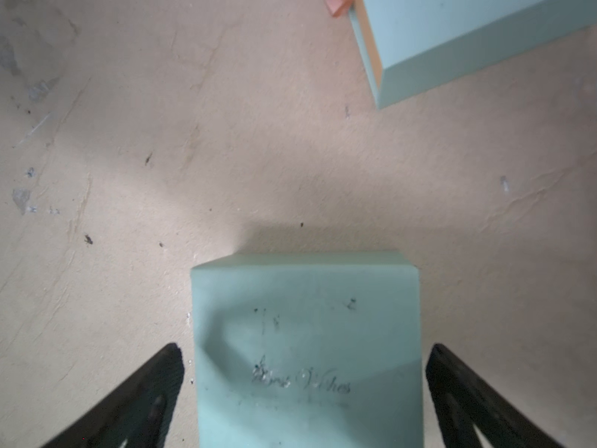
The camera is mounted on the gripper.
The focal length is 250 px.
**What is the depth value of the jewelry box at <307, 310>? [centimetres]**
It's roughly 9.6 centimetres from the lens.

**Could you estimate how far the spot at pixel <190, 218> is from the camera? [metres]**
I'd say 0.150 metres.

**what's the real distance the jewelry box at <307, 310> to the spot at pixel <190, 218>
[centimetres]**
Approximately 9.2 centimetres.

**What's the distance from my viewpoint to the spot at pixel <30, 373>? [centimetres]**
About 18.4 centimetres.

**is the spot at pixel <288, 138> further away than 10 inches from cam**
no

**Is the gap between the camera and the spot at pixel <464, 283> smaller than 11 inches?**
yes

